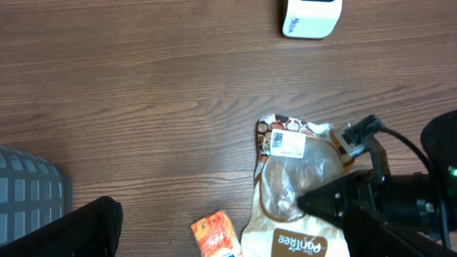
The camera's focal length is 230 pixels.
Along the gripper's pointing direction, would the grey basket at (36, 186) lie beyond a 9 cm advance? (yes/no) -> yes
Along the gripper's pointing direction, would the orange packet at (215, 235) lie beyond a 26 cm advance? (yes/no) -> no
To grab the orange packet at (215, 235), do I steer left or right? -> left
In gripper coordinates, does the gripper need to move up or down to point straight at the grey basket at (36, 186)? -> down
